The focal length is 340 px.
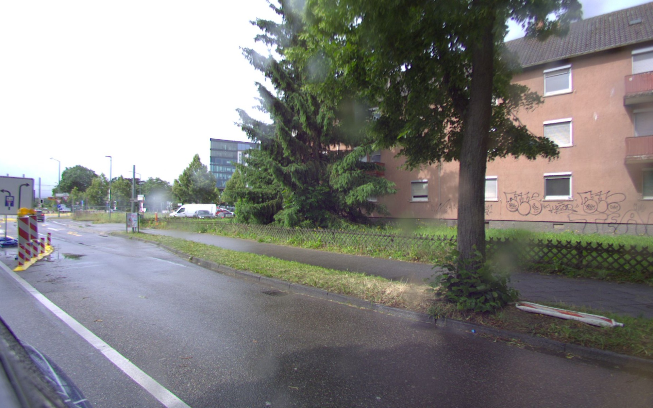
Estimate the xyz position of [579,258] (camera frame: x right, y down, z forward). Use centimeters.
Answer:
(591, 125, 778)

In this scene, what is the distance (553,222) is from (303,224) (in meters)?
13.3

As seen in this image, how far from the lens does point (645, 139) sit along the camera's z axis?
15.0 meters

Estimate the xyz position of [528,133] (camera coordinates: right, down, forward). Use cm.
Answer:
(350, -114, 572)

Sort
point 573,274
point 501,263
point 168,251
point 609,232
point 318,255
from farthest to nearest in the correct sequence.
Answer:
point 609,232, point 168,251, point 318,255, point 501,263, point 573,274

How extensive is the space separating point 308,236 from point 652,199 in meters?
16.0

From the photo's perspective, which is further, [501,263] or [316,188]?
[316,188]

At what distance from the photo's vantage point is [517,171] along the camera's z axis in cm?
1919

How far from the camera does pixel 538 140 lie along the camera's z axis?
536cm

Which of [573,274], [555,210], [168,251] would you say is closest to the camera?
[573,274]

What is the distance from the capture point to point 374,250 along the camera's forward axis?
414 inches

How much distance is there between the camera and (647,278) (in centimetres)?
640

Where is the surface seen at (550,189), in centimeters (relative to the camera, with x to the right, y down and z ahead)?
(1235, -68, 1832)

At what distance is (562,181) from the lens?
2148cm

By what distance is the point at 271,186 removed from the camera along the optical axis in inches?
770

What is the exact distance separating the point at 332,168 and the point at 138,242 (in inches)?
408

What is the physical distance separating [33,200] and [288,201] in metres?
11.6

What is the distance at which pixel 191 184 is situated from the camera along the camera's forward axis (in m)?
79.4

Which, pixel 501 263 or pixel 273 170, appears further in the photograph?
pixel 273 170

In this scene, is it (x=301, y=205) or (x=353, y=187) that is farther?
(x=353, y=187)

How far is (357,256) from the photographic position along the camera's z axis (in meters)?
10.5

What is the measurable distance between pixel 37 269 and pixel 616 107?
78.0ft

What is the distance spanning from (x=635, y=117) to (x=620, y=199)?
383 centimetres
